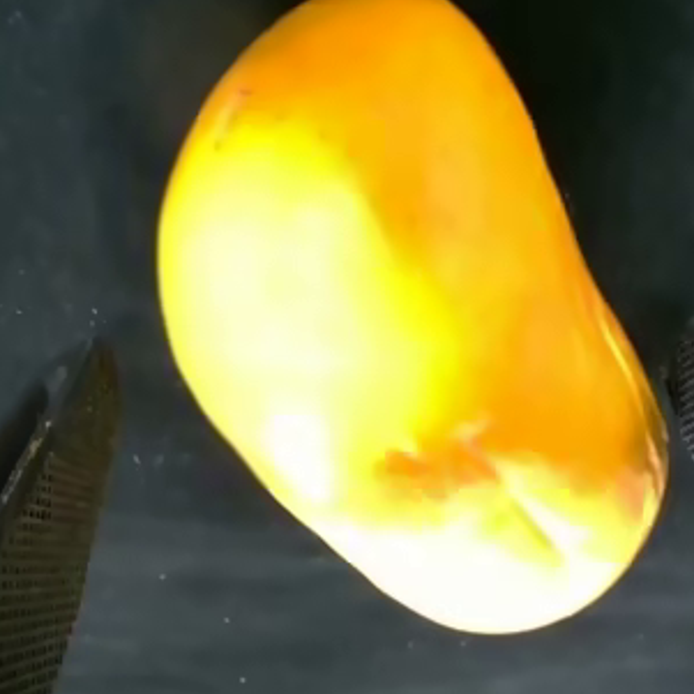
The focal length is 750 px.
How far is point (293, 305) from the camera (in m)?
0.079
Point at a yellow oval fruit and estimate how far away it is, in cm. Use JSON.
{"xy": [406, 356], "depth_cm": 8.1}
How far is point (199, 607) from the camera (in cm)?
21.6
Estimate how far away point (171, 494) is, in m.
0.172
